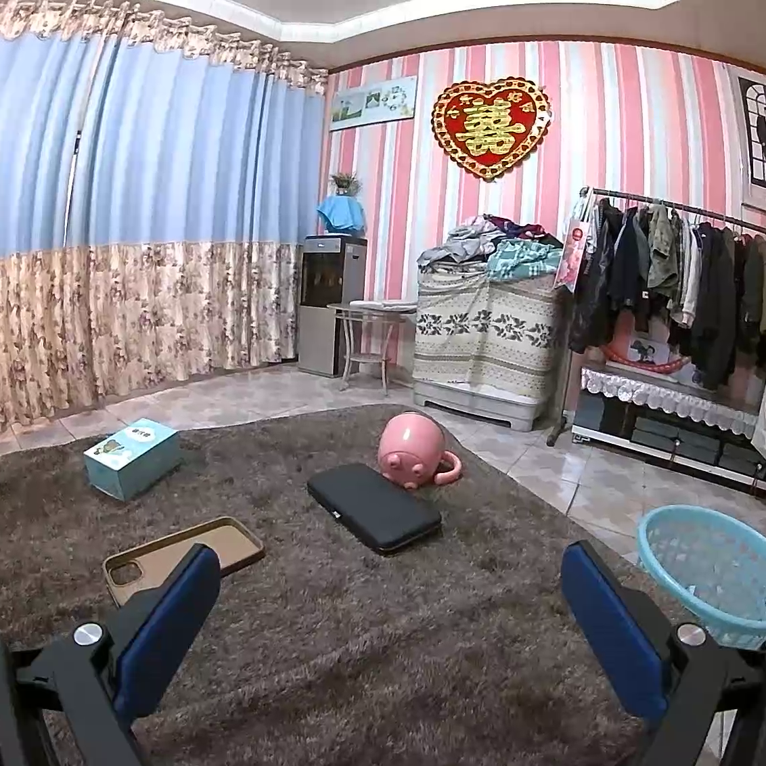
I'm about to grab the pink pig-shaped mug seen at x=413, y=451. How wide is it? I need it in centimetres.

8.7 cm.

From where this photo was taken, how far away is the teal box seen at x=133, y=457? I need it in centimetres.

40.7 cm.

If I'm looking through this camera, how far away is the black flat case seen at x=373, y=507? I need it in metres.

0.426 m.

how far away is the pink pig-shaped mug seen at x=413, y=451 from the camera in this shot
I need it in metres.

0.479 m.

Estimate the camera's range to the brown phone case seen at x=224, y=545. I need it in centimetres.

36.7 cm.

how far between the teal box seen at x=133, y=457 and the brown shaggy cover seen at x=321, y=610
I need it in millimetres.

278 mm.

